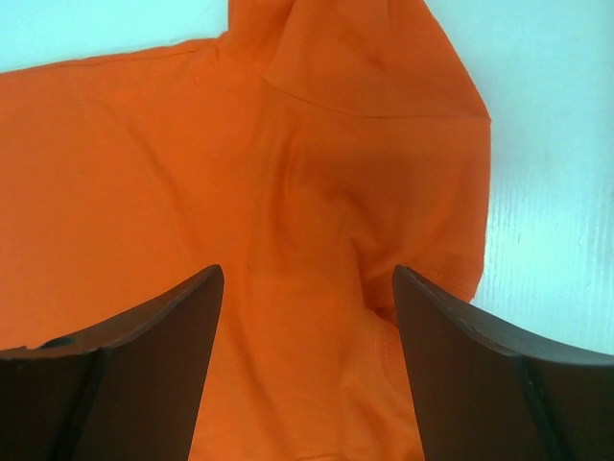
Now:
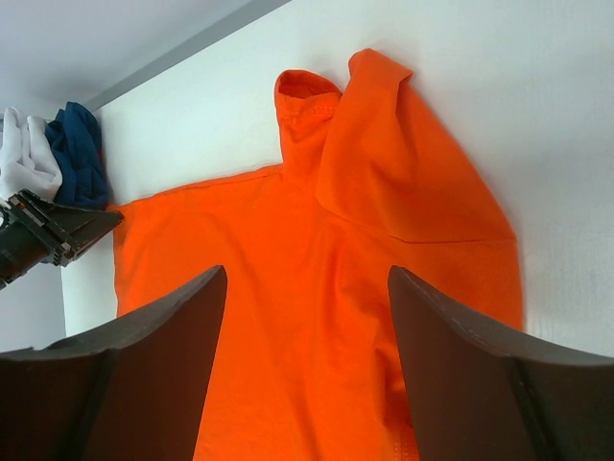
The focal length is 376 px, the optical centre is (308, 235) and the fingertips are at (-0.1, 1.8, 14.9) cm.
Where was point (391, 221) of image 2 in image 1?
[363, 102]
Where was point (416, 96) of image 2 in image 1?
out of view
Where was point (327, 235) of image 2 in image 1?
[280, 122]
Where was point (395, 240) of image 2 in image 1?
[366, 122]
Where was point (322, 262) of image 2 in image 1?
[273, 153]
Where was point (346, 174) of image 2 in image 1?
[315, 47]
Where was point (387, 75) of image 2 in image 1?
out of view
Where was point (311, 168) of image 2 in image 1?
[263, 41]
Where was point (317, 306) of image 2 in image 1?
[263, 206]
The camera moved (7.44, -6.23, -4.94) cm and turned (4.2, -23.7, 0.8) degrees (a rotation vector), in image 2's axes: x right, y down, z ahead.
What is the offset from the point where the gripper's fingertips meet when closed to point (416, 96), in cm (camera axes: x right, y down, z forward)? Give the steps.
Match in image 1: out of view, so can't triangulate
Estimated depth ≈ 25.5 cm
Right of the camera = (x - centre x) * depth / focal length = (416 - 308) * 25.5 / 376 = 7.3 cm
Down from the camera = (y - centre y) * depth / focal length = (96 - 235) * 25.5 / 376 = -9.4 cm
Offset = (right, down, depth) - fingertips = (7.3, -9.4, 25.5) - (-0.1, 1.8, 14.9) = (7.4, -11.2, 10.6) cm
Between the fingers? no
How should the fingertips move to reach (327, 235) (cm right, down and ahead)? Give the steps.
Match in image 1: (280, 122)
Lens distortion: small
Corrected for the turn = (280, 122) rotated by (-4.2, 23.7, -0.8) degrees = (438, 146)
Parallax in x = 438 - 327 = 111 px
Pixels from centre = 438 - 308 = 130 px
Depth = (focal length * move right - pixels from centre * move ahead) / parallax = (376 * 7.44 - 130 * (-4.94)) / 111 = (2797.44 - (-642.2)) / 111 = 3439.64 / 111 = 31.0 cm
Right of the camera = (x - centre x) * depth / focal length = (327 - 308) * 31.0 / 376 = 1.6 cm
Down from the camera = (y - centre y) * depth / focal length = (235 - 235) * 31.0 / 376 = 0.0 cm
Offset = (right, down, depth) - fingertips = (1.6, 0.0, 31.0) - (-0.1, 1.8, 14.9) = (1.7, -1.8, 16.1) cm
Between the fingers? no
